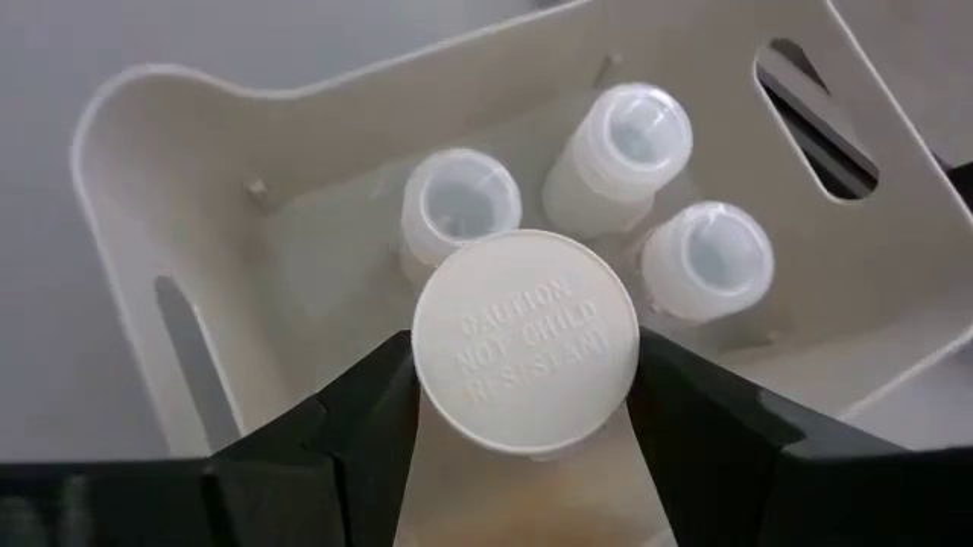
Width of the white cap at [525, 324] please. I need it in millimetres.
42 mm
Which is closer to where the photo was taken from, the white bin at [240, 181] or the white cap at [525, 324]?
the white cap
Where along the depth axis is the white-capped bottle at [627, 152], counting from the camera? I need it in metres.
0.139 m
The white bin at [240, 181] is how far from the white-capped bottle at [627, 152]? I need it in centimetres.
11.8 cm
